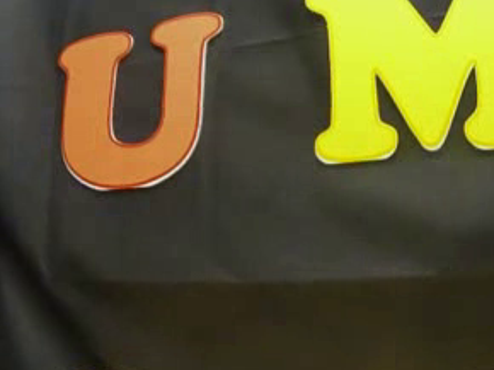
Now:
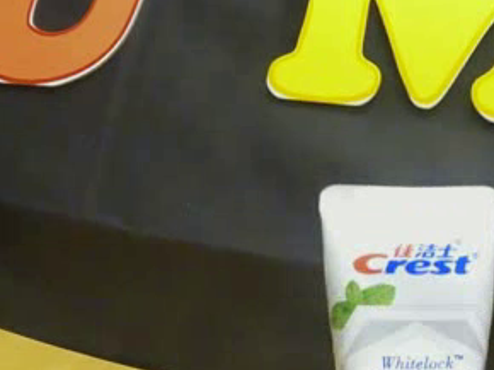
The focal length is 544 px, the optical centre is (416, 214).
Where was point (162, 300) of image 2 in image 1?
[278, 326]
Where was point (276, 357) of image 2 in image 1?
[373, 354]
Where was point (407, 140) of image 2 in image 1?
[428, 175]
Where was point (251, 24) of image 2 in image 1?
[291, 112]
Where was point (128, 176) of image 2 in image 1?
[231, 241]
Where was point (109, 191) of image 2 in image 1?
[219, 254]
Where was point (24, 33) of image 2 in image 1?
[110, 147]
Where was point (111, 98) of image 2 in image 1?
[200, 186]
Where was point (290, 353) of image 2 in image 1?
[383, 350]
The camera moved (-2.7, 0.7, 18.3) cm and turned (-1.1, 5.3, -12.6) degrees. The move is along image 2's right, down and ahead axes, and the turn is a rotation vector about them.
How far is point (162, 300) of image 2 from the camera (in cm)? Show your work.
Same point in image 1: (278, 326)
Lens distortion: too large to triangulate
Estimated depth ~ 48.6 cm
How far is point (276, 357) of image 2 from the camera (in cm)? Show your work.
Same point in image 1: (373, 354)
Lens distortion: too large to triangulate
Estimated depth ~ 49.9 cm
